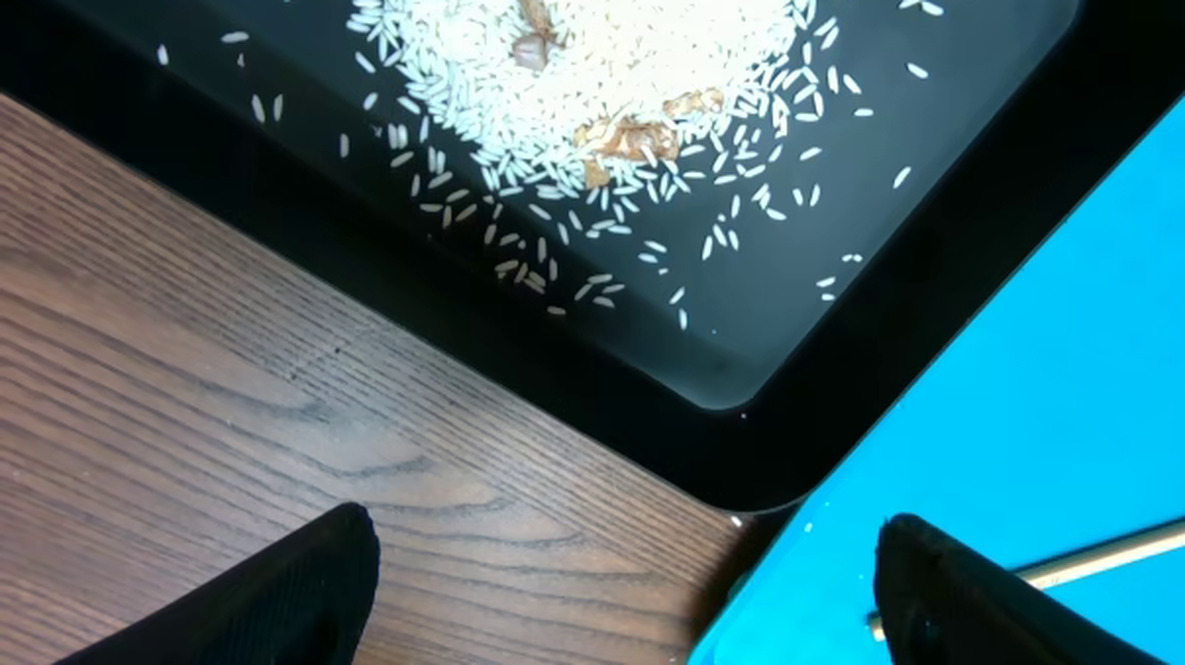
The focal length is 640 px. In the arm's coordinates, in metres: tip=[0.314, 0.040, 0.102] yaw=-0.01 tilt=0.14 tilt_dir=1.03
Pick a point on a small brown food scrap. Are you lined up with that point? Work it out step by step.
Small brown food scrap: pixel (699, 102)
Spot straight below the gripper: (602, 309)
Offset right in the picture ≈ 0.026 m
Offset up in the picture ≈ 0.060 m
Picture right, in the arm's axes = (cos(yaw), sin(yaw)) = (cos(-0.01), sin(-0.01)) = (1.000, -0.010)
Picture up, in the arm's axes = (-sin(yaw), cos(yaw)) = (0.010, 1.000)
Move = offset right · picture right + offset up · picture up = 0.026 · (1.000, -0.010) + 0.060 · (0.010, 1.000) = (0.027, 0.060) m
Goal = tip + move = (0.314, 0.040) + (0.027, 0.060) = (0.341, 0.100) m
Distance to move = √(0.027² + 0.060²) = 0.066 m
Lined up (within 0.02 m)? 0.066 ≥ 0.02, so no
